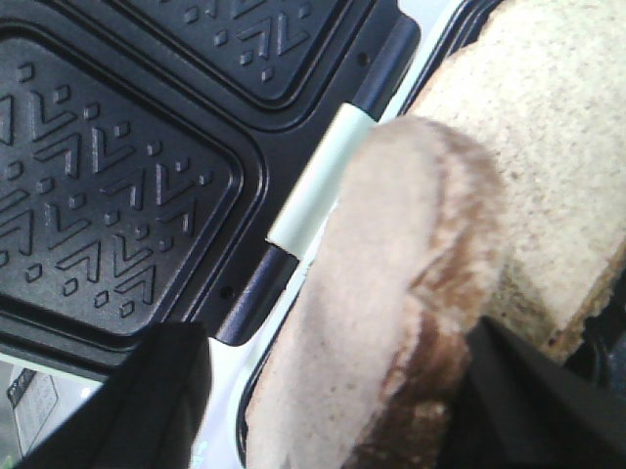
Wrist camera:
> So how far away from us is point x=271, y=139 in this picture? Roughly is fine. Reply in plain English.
The depth of point x=271, y=139 is 0.22 m.
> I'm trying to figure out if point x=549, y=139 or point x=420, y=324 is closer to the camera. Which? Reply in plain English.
In the comparison between point x=549, y=139 and point x=420, y=324, the closer to the camera is point x=420, y=324.
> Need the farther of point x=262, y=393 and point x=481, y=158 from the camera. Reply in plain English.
Between point x=481, y=158 and point x=262, y=393, the one that lies farther from the camera is point x=262, y=393.
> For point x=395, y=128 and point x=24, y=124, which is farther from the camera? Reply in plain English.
Of point x=395, y=128 and point x=24, y=124, the camera is farther from point x=24, y=124.
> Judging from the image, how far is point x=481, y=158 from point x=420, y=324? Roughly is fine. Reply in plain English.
Straight-line distance, point x=481, y=158 to point x=420, y=324: 0.04 m.
